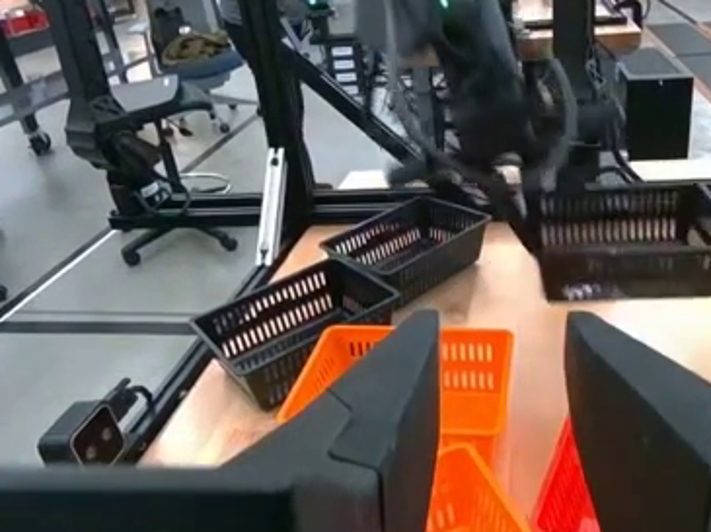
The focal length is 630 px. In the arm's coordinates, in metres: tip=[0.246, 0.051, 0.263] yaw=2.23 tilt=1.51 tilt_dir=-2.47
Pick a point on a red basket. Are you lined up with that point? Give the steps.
Red basket: at (563, 519)
Spot straight below the gripper: below the image
Error right in the image ≈ 0.033 m
Error up in the image ≈ 0.163 m
Image right, in the arm's axes = (cos(yaw), sin(yaw)) = (cos(2.23), sin(2.23)) = (-0.612, 0.790)
Image up, in the arm's axes = (-sin(yaw), cos(yaw)) = (-0.790, -0.612)
Move = error right · image right + error up · image up = 0.033 · (-0.612, 0.790) + 0.163 · (-0.790, -0.612) = (-0.149, -0.074) m
Goal = tip + move = (0.246, 0.051) + (-0.149, -0.074) = (0.097, -0.023) m
Length of the move = √((-0.149)² + (-0.074)²) = 0.166 m
Lined up (within 0.02 m)? 0.166 ≥ 0.02, so no
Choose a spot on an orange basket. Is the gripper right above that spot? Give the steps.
Orange basket: at (476, 351)
Spot straight below the gripper: below the image
Error right in the image ≈ -0.009 m
Error up in the image ≈ 0.321 m
Image right, in the arm's axes = (cos(yaw), sin(yaw)) = (cos(2.23), sin(2.23)) = (-0.612, 0.790)
Image up, in the arm's axes = (-sin(yaw), cos(yaw)) = (-0.790, -0.612)
Move = error right · image right + error up · image up = -0.009 · (-0.612, 0.790) + 0.321 · (-0.790, -0.612) = (-0.248, -0.204) m
Goal = tip + move = (0.246, 0.051) + (-0.248, -0.204) = (-0.002, -0.153) m
Length of the move = √((-0.248)² + (-0.204)²) = 0.321 m
Lined up (within 0.02 m)? 0.321 ≥ 0.02, so no
